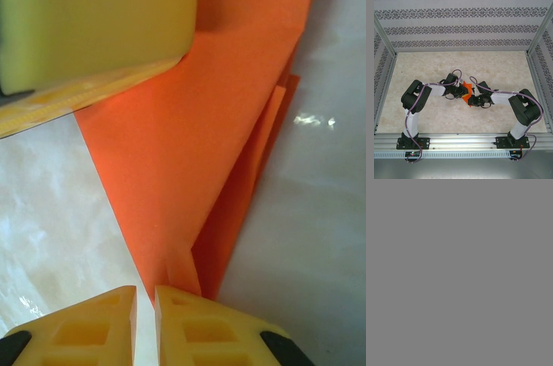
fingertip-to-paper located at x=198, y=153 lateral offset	13 mm to the right
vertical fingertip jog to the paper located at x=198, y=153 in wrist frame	46 mm up
